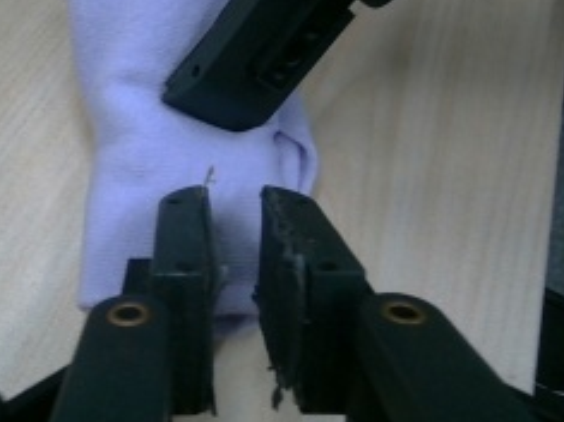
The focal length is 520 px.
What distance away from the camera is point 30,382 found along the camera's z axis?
104mm

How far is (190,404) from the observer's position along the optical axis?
0.071 m

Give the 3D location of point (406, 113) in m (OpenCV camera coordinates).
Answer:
(0.038, -0.030, 0.170)

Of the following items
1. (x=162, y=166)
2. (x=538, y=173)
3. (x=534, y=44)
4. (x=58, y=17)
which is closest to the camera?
(x=162, y=166)

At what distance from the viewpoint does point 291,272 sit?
78mm

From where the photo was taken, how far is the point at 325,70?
0.554 feet

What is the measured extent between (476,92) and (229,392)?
12.7 cm

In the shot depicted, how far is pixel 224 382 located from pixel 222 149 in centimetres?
5.2

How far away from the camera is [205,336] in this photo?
7.1 centimetres

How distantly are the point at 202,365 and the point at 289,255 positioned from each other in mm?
21

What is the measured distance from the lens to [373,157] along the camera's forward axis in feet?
0.518

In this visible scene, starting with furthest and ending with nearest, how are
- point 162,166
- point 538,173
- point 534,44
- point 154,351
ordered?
point 534,44 → point 538,173 → point 162,166 → point 154,351

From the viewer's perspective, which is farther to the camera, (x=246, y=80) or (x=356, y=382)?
(x=246, y=80)

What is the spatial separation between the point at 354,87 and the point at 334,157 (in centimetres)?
2.9

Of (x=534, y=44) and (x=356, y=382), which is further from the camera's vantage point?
(x=534, y=44)

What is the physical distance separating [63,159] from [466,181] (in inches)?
4.54

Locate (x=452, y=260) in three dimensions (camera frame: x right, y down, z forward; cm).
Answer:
(4.4, 1.3, 14.9)

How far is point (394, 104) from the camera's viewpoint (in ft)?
0.558

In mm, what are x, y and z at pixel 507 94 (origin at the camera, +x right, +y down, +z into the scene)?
(73, -39, 186)

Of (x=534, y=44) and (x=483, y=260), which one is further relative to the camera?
(x=534, y=44)

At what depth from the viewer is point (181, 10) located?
4.76 inches

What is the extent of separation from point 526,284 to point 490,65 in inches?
3.13

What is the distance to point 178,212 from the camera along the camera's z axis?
0.087 meters
